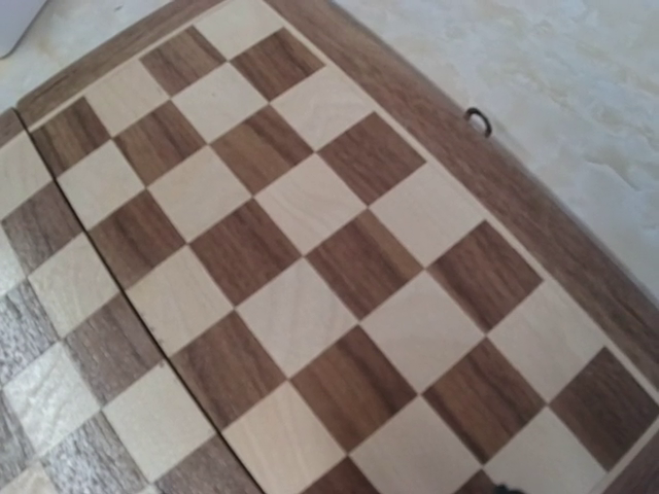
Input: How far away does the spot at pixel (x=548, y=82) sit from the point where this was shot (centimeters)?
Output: 23.6
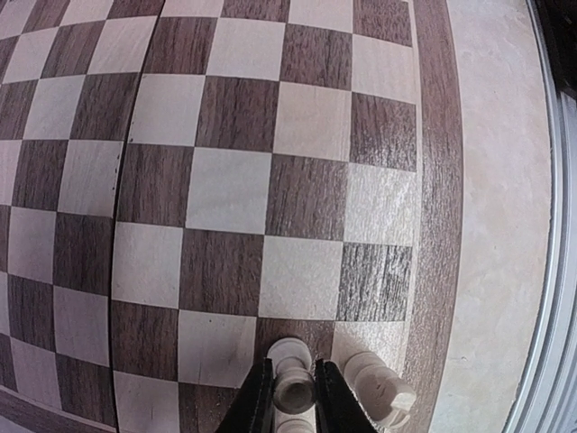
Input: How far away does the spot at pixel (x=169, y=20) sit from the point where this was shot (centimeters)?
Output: 11.6
